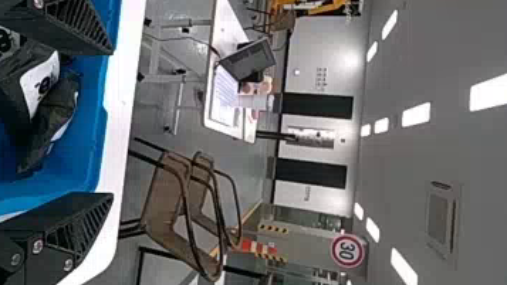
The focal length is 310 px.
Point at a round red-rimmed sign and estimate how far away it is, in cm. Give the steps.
Pixel: (347, 247)
Edges: (331, 250), (364, 250)
Span in the image = 364 − 331 = 33 px
True span ≈ 45.3 cm
Depth = focal length × true span ÷ span in the image = 310 × 45.3 ÷ 33 = 425.5 cm
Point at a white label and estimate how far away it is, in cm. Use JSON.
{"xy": [37, 81], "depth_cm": 33.9}
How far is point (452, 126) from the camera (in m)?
3.708
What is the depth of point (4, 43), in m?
0.309
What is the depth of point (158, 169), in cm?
145.9
